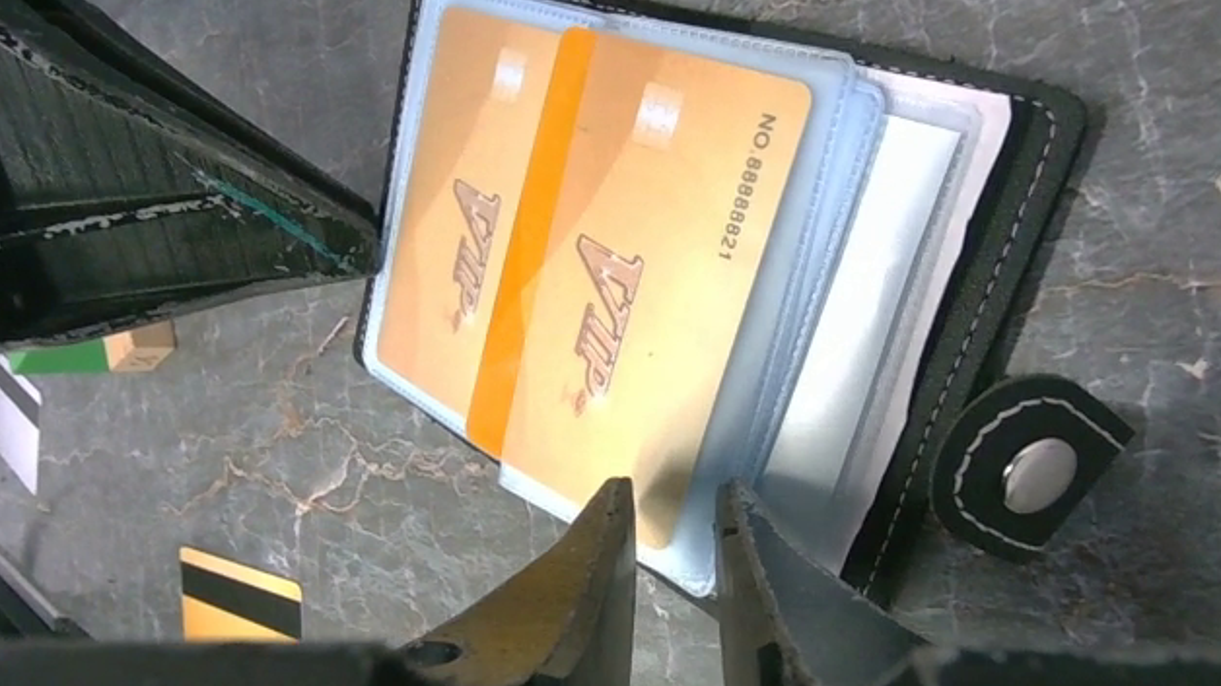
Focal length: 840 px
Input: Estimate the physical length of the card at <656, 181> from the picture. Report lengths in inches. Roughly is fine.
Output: 3 in
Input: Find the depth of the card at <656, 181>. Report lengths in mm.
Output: 152 mm
